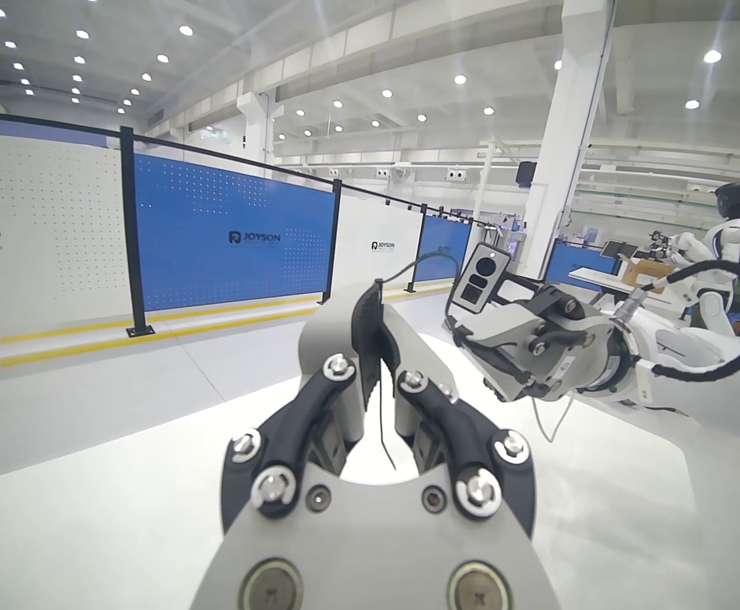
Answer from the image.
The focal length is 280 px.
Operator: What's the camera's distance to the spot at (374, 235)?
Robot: 286.3 cm
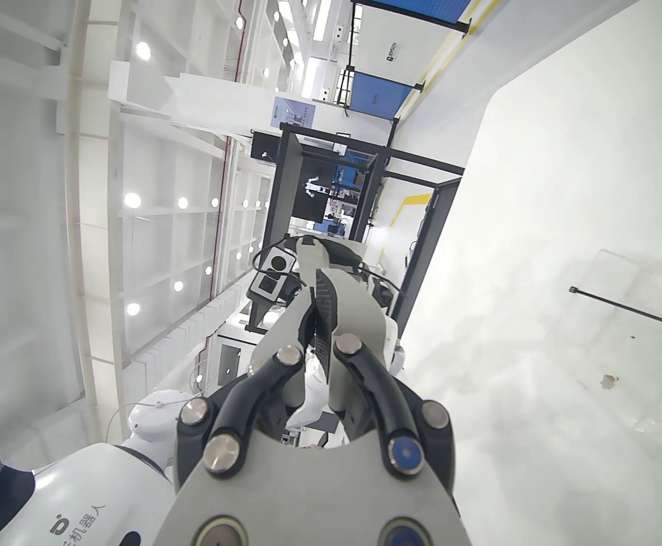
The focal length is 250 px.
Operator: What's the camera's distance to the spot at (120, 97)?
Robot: 215.5 cm
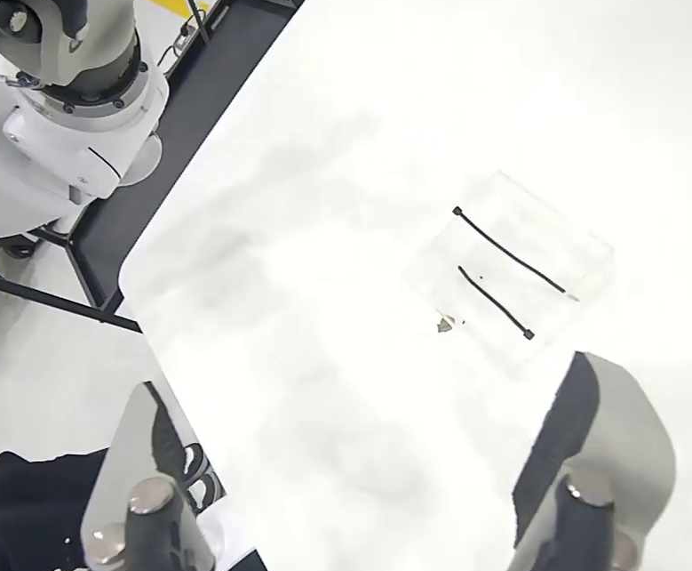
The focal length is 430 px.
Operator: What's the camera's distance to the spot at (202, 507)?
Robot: 104.3 cm
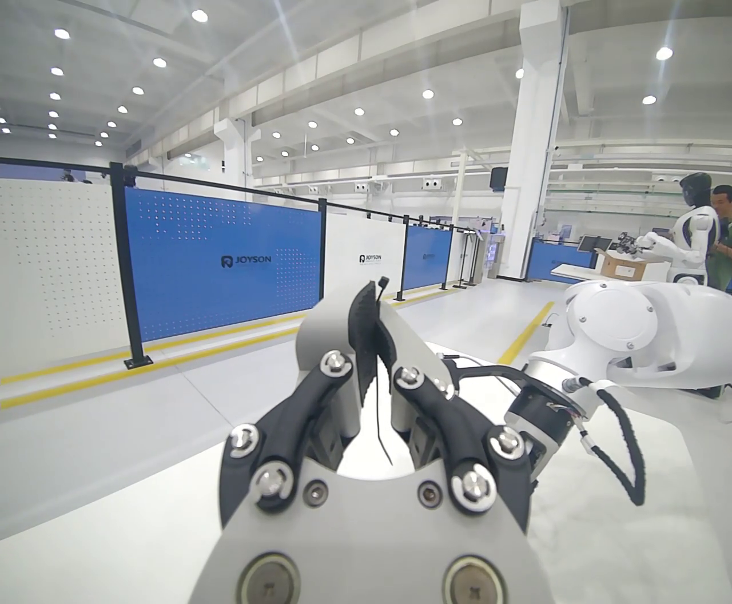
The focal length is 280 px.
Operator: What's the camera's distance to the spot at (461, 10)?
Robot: 355.8 cm
